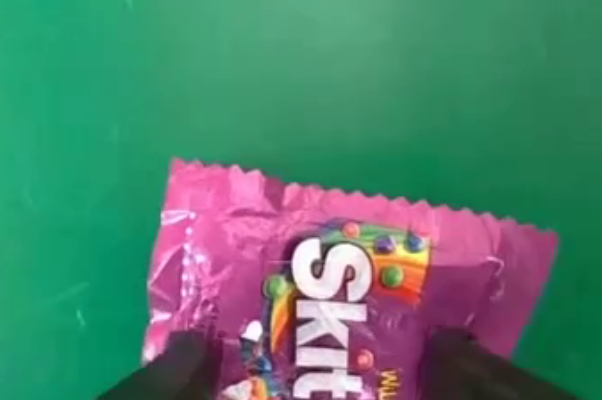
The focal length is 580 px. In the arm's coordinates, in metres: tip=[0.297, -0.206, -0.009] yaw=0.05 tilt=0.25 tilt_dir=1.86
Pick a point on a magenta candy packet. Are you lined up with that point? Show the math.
Magenta candy packet: pixel (318, 274)
Where the gripper would land: (319, 353)
Gap right in the image ≈ -0.001 m
Gap up in the image ≈ 0.018 m
Image right, in the arm's axes = (cos(yaw), sin(yaw)) = (cos(0.05), sin(0.05)) = (0.999, 0.050)
Image up, in the arm's axes = (-sin(yaw), cos(yaw)) = (-0.050, 0.999)
Move = gap right * image right + gap up * image up = -0.001 * (0.999, 0.050) + 0.018 * (-0.050, 0.999) = (-0.002, 0.018) m
Goal = tip + move = (0.297, -0.206) + (-0.002, 0.018) = (0.295, -0.188) m
Distance to move = sqrt((-0.002)^2 + 0.018^2) = 0.018 m
Lined up (within 0.02 m)? 0.018 < 0.02, so yes
